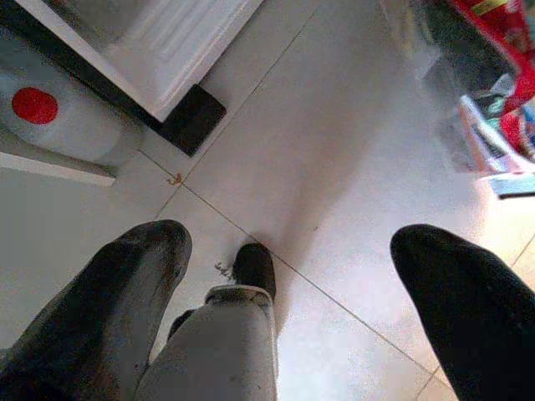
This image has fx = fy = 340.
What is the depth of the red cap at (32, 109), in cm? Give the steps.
Actual size ≈ 4.0 cm
Endpoints: (28, 121), (41, 90)
Size in pixels = sqrt((41 - 28)^2 + (121 - 90)^2) = 34 px
Distance from the camera = focal length * actual size / size in pixels = 340 * 4.0 / 34 = 40.0 cm
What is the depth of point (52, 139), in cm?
42.9
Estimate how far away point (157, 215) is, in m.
0.62
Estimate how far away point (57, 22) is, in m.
0.29
